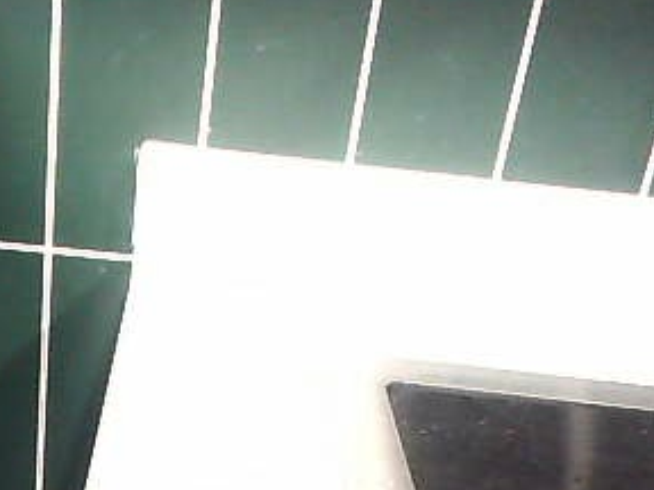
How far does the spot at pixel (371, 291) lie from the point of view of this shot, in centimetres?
54.0 cm
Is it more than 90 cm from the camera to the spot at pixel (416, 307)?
no
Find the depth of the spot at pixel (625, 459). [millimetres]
450 mm
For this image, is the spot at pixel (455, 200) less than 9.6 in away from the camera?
no
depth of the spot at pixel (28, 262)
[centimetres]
54.5 cm
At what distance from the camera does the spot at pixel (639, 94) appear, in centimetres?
54.8 cm
